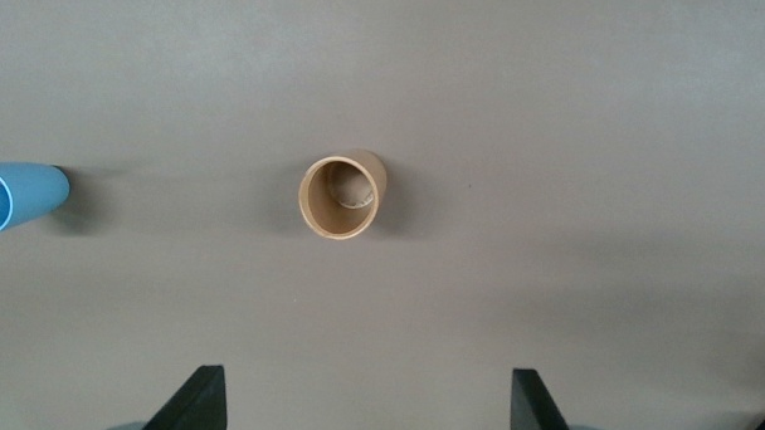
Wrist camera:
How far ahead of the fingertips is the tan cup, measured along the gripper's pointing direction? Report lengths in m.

About 0.432 m.

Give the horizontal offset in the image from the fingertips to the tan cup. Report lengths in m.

Just about 0.061 m left.

